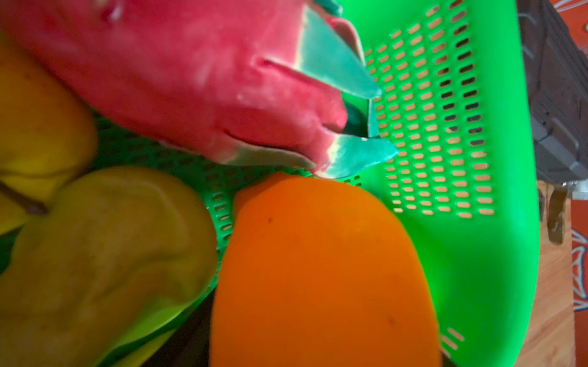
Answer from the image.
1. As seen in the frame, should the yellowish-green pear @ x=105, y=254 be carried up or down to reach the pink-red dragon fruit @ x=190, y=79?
up
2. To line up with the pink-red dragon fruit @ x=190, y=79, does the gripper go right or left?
left
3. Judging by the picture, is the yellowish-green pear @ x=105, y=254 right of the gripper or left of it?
left
